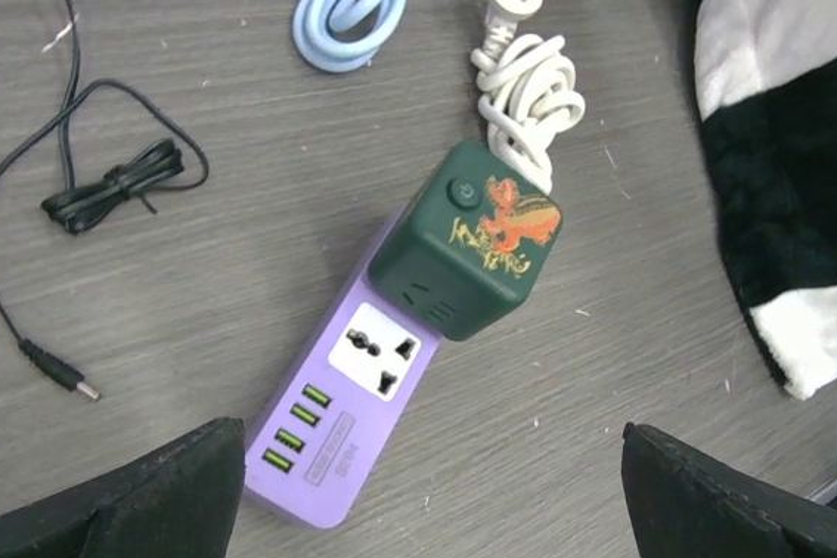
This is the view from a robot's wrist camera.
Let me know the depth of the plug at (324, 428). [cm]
Close to 26.7 cm.
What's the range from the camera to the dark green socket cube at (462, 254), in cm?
The camera is 24.2 cm from the dark green socket cube at (462, 254).
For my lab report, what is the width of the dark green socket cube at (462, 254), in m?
Approximately 0.058 m.
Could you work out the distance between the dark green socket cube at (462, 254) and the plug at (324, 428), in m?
approx 0.093 m
